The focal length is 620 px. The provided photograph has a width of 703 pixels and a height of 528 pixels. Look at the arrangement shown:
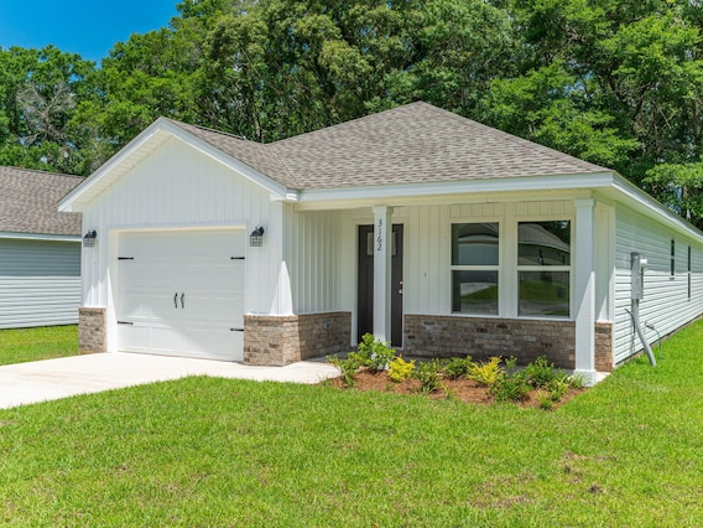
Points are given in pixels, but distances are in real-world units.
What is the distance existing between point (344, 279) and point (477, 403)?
15.0ft

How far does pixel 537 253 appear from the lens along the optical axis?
9.52m

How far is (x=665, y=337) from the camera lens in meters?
13.8

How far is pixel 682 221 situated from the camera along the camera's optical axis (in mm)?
13811

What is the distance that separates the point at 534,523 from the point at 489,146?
709 centimetres

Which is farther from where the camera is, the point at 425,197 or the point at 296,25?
the point at 296,25

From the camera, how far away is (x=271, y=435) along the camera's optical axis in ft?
18.3

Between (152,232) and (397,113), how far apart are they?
540cm

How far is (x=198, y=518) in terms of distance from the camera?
3.81 meters

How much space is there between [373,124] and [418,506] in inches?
376

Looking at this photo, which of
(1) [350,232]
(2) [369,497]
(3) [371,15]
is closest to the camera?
(2) [369,497]

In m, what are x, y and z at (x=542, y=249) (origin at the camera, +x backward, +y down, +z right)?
(-9.48, -0.22, 2.94)

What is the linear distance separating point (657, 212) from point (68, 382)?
9784mm

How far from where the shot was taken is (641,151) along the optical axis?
2613 cm

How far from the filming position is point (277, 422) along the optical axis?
19.8ft

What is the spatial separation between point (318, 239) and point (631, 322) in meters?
5.47

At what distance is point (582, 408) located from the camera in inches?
261

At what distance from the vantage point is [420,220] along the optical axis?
33.8ft

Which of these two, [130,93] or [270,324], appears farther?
[130,93]

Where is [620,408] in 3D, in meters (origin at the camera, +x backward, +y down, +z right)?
(-6.62, 1.55, 2.89)

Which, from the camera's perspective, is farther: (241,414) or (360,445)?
(241,414)

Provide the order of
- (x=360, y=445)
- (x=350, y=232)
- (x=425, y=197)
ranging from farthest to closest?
(x=350, y=232) > (x=425, y=197) > (x=360, y=445)

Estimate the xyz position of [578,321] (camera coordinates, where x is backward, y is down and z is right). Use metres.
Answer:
(-8.01, 0.75, 2.95)
